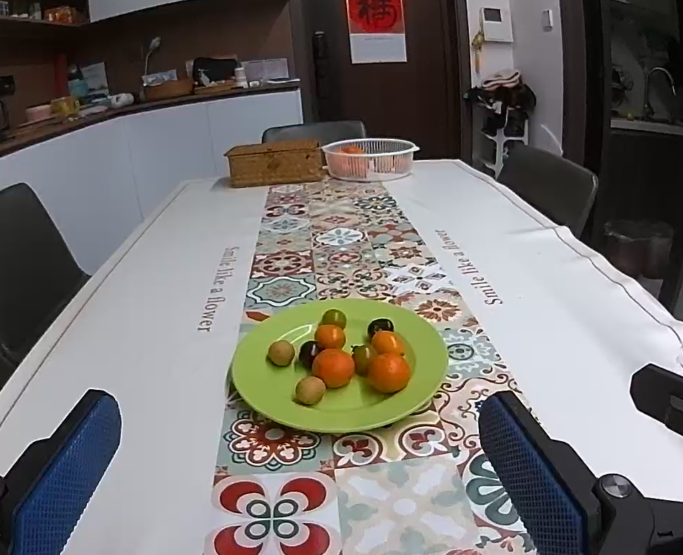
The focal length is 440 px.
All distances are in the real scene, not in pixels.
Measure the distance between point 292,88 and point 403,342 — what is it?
1792mm

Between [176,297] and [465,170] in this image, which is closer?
[176,297]

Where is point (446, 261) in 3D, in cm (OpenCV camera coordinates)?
(16.5, -2.4, 67.3)

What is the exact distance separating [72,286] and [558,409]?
1213 mm

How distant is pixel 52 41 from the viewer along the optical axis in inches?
66.39

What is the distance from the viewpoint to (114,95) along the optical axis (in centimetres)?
184.9

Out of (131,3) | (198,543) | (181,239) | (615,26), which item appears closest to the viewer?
(198,543)

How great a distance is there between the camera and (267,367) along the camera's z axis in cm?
44.1

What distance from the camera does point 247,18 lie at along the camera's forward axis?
1.963m

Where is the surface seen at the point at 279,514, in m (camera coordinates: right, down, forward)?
(-0.043, 0.178, 0.292)

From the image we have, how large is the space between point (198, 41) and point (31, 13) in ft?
3.018

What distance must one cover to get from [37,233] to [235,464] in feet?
3.409

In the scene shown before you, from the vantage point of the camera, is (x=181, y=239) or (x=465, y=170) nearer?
(x=181, y=239)

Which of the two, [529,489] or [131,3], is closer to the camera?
[529,489]

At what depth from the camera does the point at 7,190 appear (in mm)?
925

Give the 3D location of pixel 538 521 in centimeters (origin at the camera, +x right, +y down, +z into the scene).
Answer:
(4.5, 5.4, 7.9)

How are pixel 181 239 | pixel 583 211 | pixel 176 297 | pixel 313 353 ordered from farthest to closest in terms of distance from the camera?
pixel 181 239, pixel 583 211, pixel 176 297, pixel 313 353

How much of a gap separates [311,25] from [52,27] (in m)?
1.406

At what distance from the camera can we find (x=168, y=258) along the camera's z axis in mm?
737

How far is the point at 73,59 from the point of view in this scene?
6.210 feet

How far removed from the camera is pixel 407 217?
861 millimetres

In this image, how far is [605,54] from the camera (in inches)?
62.18

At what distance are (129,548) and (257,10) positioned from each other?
2.345 meters
